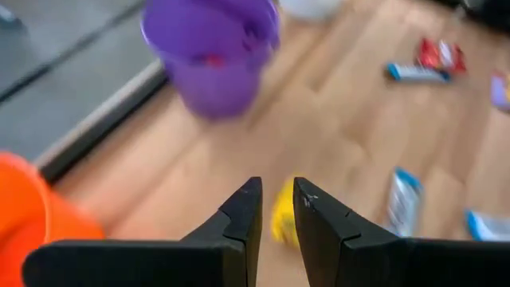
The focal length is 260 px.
**Question:** How much more forward travel do the fingers need to be level with the orange cup at (50, 226)? Roughly is fine. Don't use digits.
**Answer:** six centimetres

**Question:** Compute the x-y correction (gripper frame, no approach) needed to point the gripper at the orange cup at (50, 226). Roughly is fine. Don't use digits.
**Answer:** sixteen centimetres left, then six centimetres down

